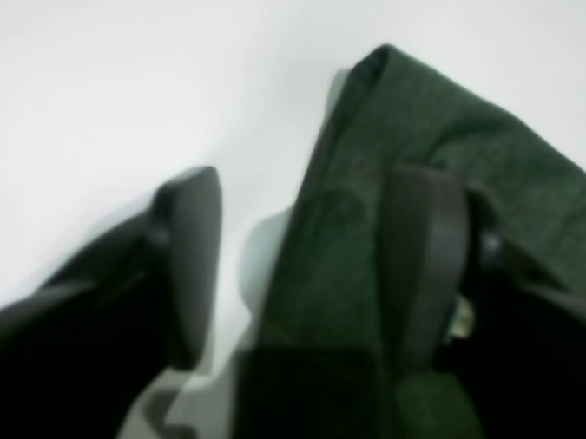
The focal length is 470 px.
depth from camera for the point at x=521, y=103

16.0 centimeters

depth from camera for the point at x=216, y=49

13.7 centimeters

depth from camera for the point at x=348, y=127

13.6 centimeters

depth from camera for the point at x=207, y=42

13.6 centimeters

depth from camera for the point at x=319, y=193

13.1 centimeters

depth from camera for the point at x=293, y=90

14.0 centimeters

